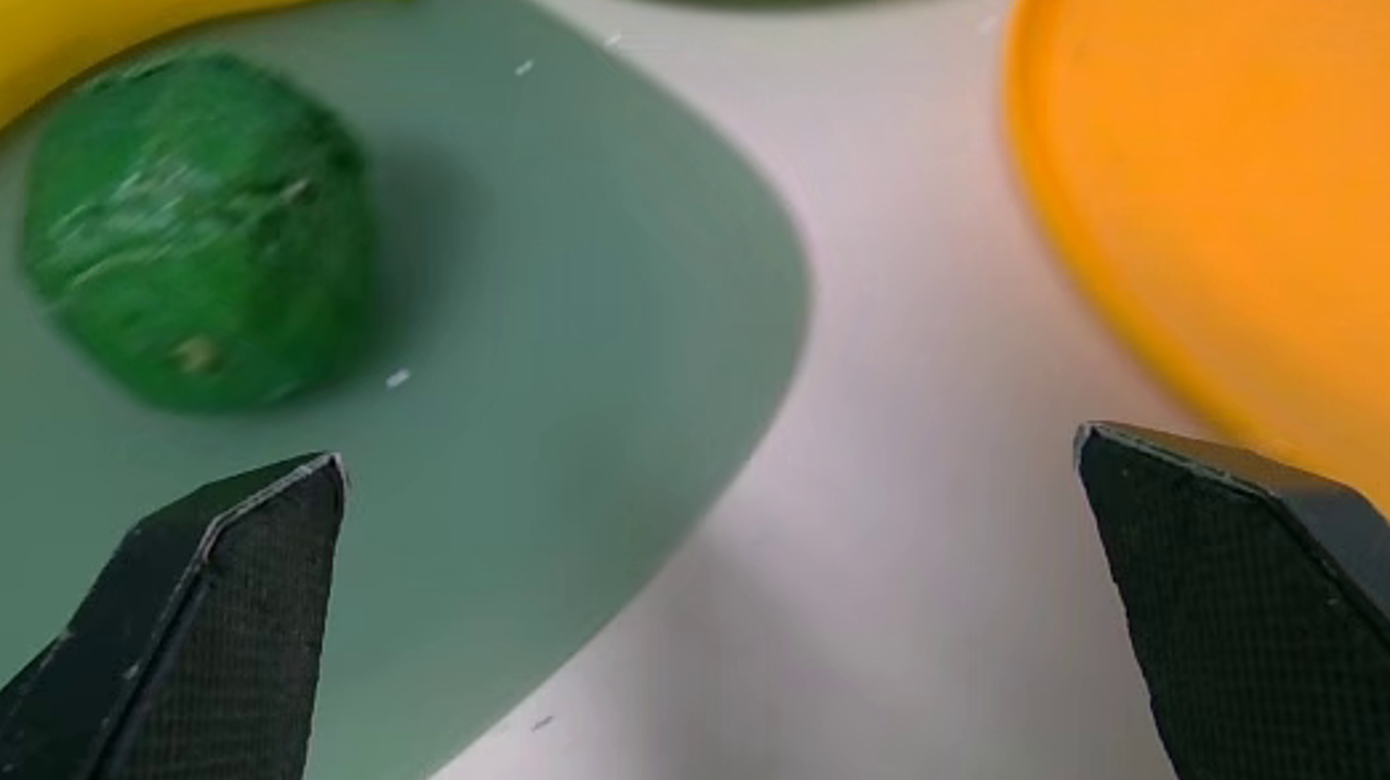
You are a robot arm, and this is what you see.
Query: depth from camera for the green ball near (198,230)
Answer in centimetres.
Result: Maybe 15.7 cm.
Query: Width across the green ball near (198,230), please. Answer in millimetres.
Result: I'd estimate 55 mm.
